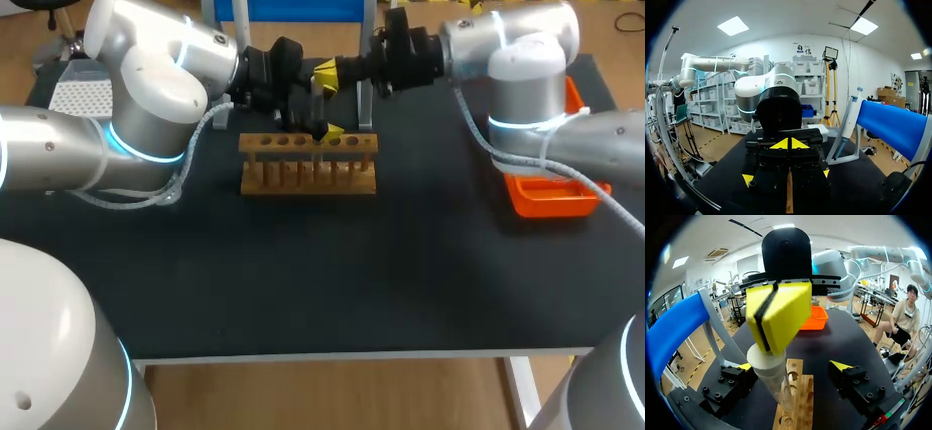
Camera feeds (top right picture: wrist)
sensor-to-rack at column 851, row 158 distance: 29.4 cm
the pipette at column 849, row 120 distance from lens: 21.8 cm
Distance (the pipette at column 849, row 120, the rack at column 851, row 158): 23.0 cm
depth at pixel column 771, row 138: 15.3 cm
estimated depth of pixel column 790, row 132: 15.2 cm
